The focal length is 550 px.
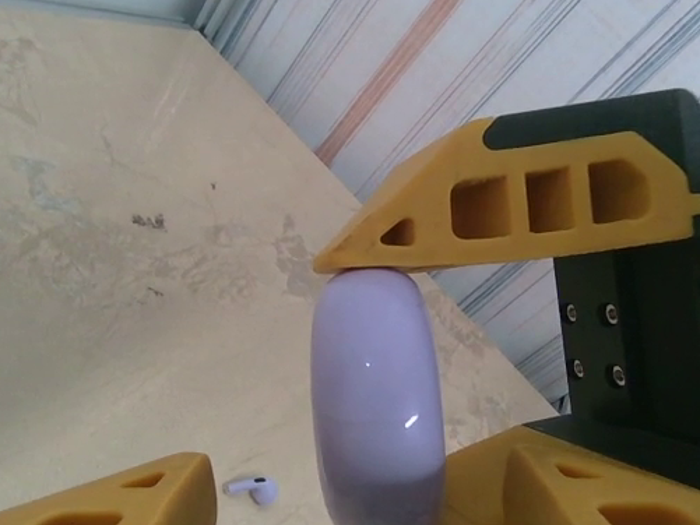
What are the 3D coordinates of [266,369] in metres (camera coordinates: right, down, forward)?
(-0.065, 0.083, 0.421)

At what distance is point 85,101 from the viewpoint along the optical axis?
0.498 meters

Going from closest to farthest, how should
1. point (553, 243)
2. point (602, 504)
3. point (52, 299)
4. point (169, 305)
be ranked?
1. point (602, 504)
2. point (553, 243)
3. point (52, 299)
4. point (169, 305)

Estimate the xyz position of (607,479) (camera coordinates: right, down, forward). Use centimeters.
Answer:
(3.6, 3.0, 7.5)

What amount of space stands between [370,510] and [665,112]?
82mm

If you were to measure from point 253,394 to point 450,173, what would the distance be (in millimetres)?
333

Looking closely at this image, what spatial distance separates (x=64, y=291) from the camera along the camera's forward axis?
13.99 inches

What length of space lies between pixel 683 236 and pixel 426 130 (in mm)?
654

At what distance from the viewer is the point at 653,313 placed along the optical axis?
0.419 ft

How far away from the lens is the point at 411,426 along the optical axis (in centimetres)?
7.7

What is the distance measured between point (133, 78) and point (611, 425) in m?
0.574

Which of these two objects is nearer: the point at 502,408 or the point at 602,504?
the point at 602,504

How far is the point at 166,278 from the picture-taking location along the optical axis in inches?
16.47

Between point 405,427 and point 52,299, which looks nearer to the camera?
point 405,427

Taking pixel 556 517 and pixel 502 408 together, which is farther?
pixel 502 408

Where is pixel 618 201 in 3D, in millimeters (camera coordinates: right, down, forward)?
(49, -11, 98)

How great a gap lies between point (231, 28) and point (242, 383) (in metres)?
0.602

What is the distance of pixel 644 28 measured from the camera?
59.4 centimetres

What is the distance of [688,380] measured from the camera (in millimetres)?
120

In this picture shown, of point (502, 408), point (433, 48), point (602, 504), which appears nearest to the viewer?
point (602, 504)

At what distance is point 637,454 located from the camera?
0.386 feet

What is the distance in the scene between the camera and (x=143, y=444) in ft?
1.049

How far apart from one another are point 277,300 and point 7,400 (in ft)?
0.757
